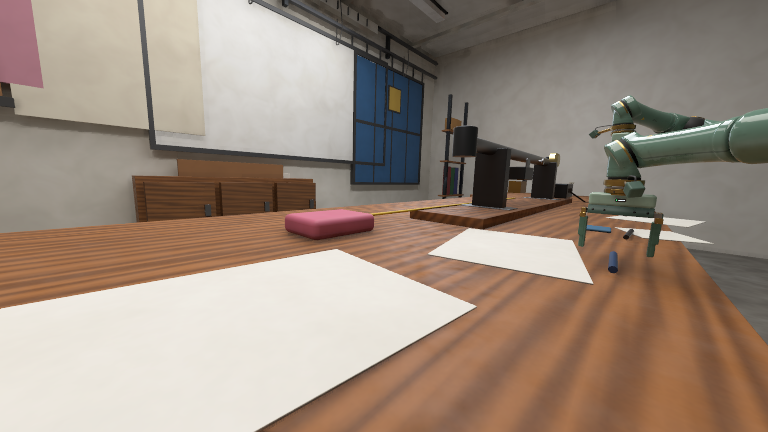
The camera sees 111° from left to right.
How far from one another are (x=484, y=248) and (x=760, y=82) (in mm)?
5913

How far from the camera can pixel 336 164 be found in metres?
4.96

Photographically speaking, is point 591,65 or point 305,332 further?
point 591,65

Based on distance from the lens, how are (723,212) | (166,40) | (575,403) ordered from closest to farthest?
(575,403)
(166,40)
(723,212)

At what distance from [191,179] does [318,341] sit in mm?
3588

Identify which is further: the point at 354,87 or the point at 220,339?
the point at 354,87

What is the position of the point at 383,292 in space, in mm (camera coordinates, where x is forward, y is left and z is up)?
(423, 1, -120)

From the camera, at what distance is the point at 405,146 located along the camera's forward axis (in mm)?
6219

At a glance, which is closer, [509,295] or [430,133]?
[509,295]

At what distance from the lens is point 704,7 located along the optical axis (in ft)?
12.73

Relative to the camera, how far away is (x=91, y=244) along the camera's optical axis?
652mm

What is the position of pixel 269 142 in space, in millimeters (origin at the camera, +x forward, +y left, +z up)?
(3922, 1669, 1071)

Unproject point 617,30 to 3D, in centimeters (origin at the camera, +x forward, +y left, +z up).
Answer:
(451.7, -392.0, 311.4)

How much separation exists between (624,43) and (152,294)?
6.66 m

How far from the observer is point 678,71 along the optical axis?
410.0cm

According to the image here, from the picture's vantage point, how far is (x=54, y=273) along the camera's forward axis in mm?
467

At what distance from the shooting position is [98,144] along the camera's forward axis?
2.75 metres

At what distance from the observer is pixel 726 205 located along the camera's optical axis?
153.53 inches

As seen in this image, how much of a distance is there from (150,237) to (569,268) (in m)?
1.05

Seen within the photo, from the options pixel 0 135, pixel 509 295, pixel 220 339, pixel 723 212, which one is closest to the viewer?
pixel 220 339

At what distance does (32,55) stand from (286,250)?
11.747 feet

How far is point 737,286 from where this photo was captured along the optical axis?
2.65 metres

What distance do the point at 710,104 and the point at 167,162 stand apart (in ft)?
24.31
